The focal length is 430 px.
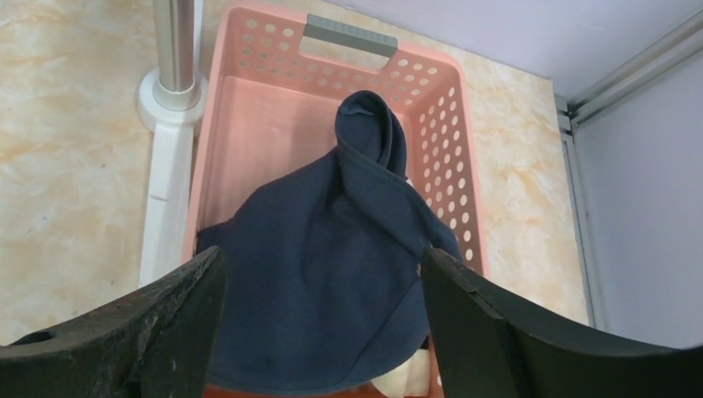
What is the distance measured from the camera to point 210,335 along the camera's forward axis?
12.7 cm

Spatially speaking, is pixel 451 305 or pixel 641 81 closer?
pixel 451 305

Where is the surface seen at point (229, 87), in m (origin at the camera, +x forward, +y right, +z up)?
(0.381, -0.110, 0.100)

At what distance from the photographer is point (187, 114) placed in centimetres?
33.0

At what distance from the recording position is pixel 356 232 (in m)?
0.30

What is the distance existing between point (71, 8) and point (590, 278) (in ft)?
1.93

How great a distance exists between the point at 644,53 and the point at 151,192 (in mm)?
554

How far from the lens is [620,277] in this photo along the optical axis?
50.9 cm

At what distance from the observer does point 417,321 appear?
10.54 inches

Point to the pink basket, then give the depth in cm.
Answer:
(246,105), 38.1 cm

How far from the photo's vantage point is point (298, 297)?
260 millimetres

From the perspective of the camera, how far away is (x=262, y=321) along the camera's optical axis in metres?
0.25

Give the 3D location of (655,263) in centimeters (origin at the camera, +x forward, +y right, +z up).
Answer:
(47.4, 33.2, -7.1)

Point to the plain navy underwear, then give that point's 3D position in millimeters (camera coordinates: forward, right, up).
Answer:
(334, 264), at (280, -12, -43)

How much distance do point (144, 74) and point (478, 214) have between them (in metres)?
0.30

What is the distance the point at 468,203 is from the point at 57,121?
0.32 metres

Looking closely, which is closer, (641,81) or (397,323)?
(397,323)

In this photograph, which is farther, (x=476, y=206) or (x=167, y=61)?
(x=476, y=206)

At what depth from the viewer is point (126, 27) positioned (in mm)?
368
